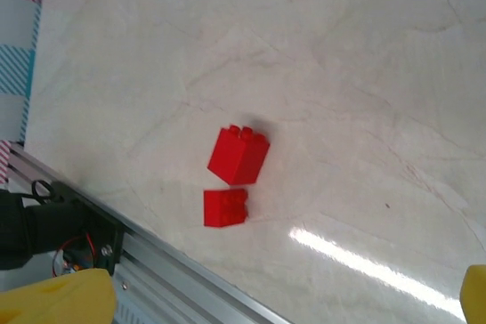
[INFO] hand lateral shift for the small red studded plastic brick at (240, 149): left 3.4 centimetres
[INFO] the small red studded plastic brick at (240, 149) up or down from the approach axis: down
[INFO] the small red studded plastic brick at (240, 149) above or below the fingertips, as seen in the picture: above
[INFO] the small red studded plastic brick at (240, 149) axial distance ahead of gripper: 18.0 centimetres
